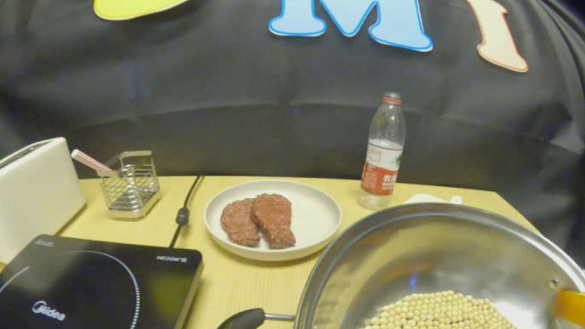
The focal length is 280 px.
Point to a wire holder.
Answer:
(130, 184)

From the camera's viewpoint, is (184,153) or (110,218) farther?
(184,153)

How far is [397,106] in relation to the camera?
438 millimetres

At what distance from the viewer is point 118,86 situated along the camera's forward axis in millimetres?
498

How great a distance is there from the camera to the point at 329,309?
6.26 inches

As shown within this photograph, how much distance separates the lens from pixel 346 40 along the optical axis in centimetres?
53.1

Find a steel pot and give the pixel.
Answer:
[446,269]

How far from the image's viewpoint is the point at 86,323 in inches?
5.67

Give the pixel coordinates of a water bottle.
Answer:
[383, 154]

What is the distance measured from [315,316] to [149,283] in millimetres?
179

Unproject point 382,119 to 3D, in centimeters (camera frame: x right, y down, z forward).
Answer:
(15.3, -9.3, 44.6)

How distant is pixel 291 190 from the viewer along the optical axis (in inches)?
19.53

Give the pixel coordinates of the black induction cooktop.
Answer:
[81,319]

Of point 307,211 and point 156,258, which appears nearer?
point 156,258

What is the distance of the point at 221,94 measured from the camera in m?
0.546

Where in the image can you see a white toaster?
(20, 197)

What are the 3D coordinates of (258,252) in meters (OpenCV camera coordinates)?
(-0.040, 0.121, 0.313)

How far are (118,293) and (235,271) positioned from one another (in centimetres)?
15.6

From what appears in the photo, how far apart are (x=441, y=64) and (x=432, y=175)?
1.046 feet

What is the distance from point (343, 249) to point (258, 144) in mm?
451

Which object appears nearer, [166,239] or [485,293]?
[485,293]

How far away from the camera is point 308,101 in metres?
0.575
